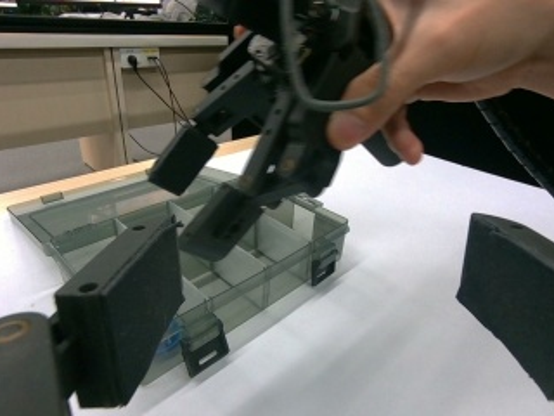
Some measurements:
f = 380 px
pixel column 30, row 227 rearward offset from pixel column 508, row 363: 9.4 centimeters
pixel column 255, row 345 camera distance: 25.2 centimeters
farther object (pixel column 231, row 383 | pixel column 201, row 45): pixel column 201, row 45
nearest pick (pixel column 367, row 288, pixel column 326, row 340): pixel column 326, row 340
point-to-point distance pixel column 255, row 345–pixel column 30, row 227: 23.3 centimeters
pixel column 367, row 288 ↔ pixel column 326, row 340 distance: 7.1 centimeters
